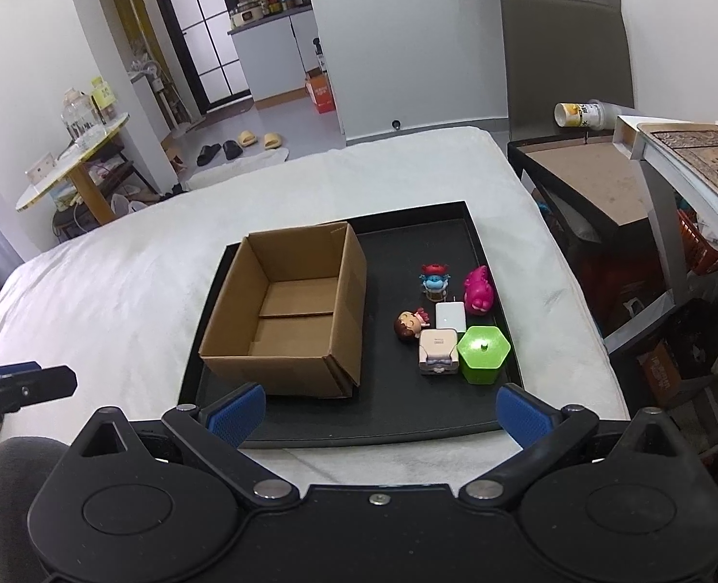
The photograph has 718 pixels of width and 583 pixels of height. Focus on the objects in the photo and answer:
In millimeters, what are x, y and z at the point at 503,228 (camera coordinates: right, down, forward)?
(216, -96, 509)

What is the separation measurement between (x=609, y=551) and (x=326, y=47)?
1.774 meters

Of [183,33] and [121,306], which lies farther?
[183,33]

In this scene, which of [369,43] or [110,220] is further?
[369,43]

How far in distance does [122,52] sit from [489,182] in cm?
333.2

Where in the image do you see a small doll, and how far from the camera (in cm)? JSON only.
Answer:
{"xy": [411, 323], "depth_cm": 41.0}

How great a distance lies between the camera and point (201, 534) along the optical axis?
0.138 ft

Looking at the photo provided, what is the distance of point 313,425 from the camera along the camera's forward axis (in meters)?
0.380

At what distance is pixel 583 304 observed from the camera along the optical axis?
39.9cm

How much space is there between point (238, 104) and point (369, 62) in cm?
192.7

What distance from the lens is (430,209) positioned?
1.756 ft

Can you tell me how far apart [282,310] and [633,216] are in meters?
0.603

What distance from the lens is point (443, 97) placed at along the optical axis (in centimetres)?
152.0

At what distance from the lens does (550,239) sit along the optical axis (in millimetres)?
474

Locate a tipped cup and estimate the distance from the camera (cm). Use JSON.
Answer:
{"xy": [580, 114], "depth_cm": 66.2}

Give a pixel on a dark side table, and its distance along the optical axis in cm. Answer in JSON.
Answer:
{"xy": [587, 174], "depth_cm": 60.2}

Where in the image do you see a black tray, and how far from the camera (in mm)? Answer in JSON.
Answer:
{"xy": [409, 401], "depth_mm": 378}

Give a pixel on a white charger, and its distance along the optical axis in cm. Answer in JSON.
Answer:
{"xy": [451, 316], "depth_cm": 41.6}

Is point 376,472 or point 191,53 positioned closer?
point 376,472

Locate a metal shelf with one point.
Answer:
(684, 145)

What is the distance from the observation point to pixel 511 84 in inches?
27.61

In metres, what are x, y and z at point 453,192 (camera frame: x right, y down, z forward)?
(0.163, -0.172, 0.598)

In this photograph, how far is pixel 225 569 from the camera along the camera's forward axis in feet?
0.121
